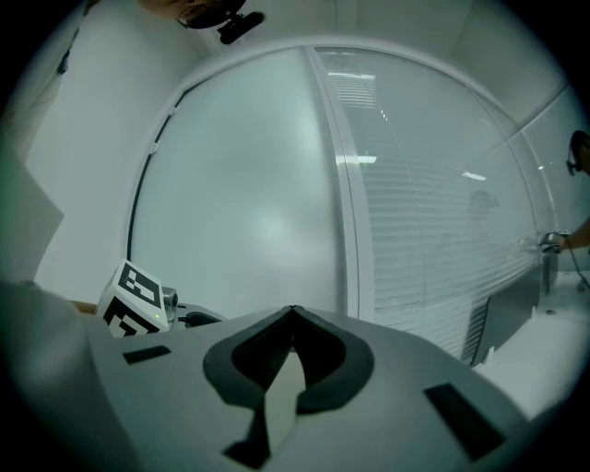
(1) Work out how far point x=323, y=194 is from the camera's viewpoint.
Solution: 31.4 cm
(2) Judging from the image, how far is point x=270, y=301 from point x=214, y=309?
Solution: 16.7 cm
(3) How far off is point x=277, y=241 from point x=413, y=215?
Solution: 32.8 cm
